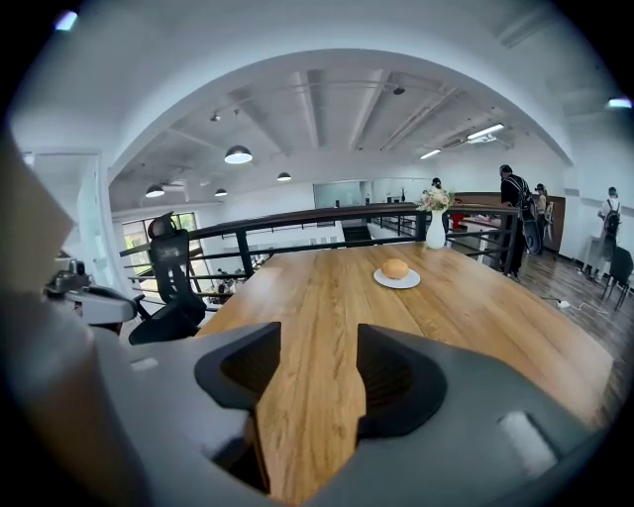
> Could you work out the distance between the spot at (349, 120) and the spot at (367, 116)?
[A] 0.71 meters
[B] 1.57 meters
[A]
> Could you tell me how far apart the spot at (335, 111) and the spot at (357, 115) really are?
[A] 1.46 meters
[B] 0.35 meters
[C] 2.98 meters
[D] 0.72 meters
[D]
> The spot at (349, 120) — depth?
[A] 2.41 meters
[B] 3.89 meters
[B]
